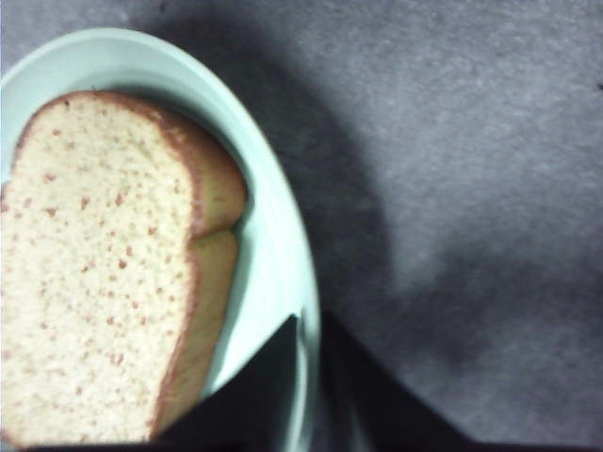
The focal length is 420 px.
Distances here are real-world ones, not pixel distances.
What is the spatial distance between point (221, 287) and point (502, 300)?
82 millimetres

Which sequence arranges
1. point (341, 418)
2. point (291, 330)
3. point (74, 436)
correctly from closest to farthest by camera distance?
point (341, 418)
point (291, 330)
point (74, 436)

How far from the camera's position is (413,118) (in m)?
0.12

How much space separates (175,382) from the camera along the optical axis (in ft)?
0.44

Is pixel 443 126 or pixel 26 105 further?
pixel 26 105

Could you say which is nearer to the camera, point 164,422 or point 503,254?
point 503,254

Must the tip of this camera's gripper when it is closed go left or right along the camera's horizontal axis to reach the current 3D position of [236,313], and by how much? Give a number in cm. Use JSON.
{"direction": "left", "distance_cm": 2.5}

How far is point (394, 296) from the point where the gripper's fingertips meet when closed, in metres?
0.03

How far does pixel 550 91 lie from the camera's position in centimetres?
10.8

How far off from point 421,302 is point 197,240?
69 mm

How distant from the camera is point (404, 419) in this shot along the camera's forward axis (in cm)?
7.1

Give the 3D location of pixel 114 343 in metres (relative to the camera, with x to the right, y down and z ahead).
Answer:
(-0.065, 0.040, 0.143)

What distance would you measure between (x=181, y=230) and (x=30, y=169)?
79mm

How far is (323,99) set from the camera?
0.14 meters

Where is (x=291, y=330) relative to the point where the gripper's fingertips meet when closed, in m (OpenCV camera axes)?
(-0.005, -0.003, -0.015)

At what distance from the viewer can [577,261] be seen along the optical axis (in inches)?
4.13

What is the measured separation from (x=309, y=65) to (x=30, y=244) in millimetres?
124

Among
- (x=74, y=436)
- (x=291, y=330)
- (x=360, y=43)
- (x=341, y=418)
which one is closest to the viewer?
(x=341, y=418)

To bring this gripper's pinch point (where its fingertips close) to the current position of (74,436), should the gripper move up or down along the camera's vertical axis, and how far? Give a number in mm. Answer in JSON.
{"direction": "down", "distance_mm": 47}

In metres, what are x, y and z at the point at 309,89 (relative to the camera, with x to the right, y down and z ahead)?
(0.000, -0.044, 0.138)

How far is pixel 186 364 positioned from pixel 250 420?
7.1 centimetres

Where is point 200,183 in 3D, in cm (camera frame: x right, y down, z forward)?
(-3.2, -1.2, 12.7)

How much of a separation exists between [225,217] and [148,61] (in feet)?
0.19

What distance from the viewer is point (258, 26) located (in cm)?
14.8

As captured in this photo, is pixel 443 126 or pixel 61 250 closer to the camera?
pixel 443 126

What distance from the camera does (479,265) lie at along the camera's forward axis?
115 millimetres

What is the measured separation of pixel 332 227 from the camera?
133 millimetres
